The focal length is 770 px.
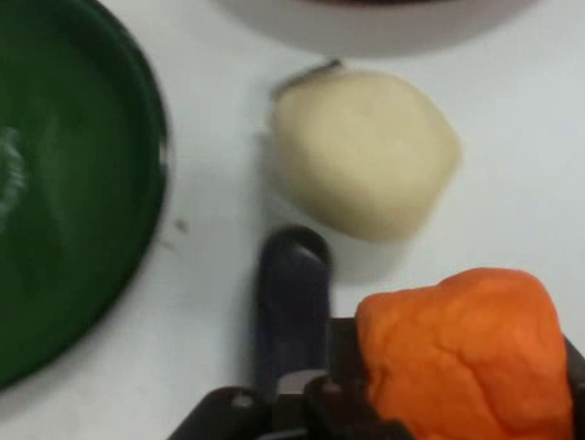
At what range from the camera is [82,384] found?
364 millimetres

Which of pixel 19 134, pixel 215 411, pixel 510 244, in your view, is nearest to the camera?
pixel 215 411

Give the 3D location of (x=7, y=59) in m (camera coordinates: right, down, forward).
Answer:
(-0.146, -0.082, 0.403)

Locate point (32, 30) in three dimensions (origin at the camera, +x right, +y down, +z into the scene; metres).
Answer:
(-0.132, -0.097, 0.399)

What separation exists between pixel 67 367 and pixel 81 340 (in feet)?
0.087

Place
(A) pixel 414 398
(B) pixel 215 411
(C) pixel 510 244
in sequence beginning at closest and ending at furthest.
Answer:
(B) pixel 215 411
(A) pixel 414 398
(C) pixel 510 244

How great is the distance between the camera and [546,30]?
0.393 metres

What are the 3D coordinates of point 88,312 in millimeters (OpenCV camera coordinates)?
(-92, 42, 352)

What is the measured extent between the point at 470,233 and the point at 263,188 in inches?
4.06

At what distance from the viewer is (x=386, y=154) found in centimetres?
31.8

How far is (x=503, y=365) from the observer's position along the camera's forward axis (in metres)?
0.146

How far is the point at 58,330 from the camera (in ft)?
1.174

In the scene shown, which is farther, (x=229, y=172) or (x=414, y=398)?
(x=229, y=172)

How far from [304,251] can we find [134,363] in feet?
0.328

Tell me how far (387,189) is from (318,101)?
5.0cm

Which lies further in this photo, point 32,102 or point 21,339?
point 32,102

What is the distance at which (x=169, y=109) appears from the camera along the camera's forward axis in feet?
1.301

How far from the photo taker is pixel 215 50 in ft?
1.323

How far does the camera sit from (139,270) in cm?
35.4

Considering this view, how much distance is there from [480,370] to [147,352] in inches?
9.61

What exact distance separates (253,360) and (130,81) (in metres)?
0.146

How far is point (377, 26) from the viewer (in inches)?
15.77
